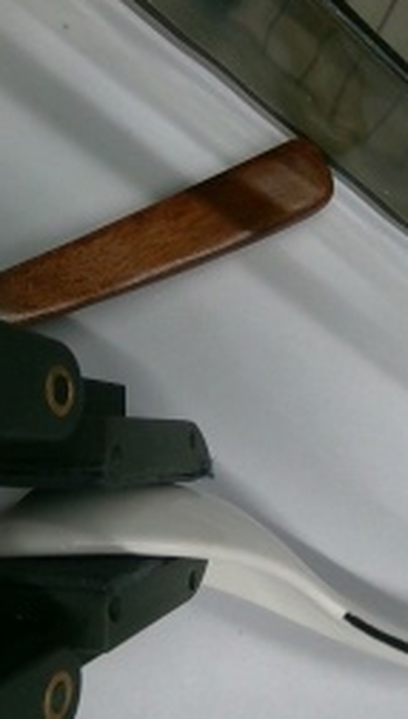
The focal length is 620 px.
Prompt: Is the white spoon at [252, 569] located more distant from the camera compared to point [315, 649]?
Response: nope

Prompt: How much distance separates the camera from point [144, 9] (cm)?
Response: about 14 cm

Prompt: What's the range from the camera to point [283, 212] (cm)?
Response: about 14 cm

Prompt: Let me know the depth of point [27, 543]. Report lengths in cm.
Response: about 8 cm

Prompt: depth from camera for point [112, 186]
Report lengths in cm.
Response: about 13 cm

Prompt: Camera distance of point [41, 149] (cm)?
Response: about 13 cm

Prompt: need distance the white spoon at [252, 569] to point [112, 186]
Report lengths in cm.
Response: about 8 cm

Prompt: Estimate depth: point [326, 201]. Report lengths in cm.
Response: about 14 cm

